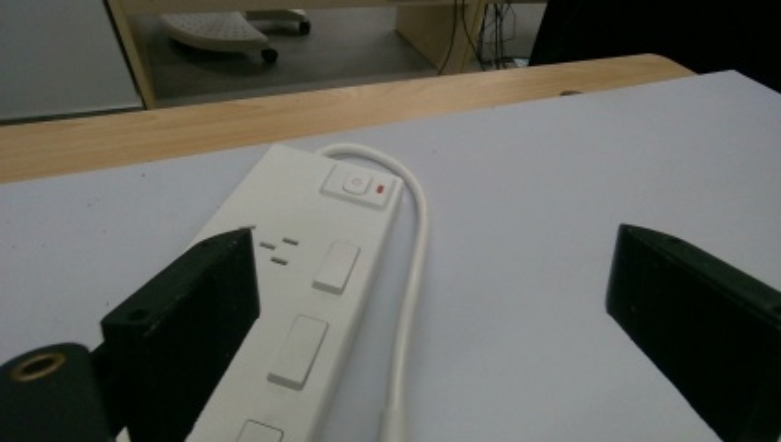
(1) How wide does the hand have to open to take the switch at pixel (291, 369)?
Solution: Around 0.013 m across.
(2) Give me the range from the camera to the power strip.
Solution: Roughly 0.216 m.
(3) Length of the switch at pixel (291, 369) (longest side)?
Solution: Looks like 0.027 m.
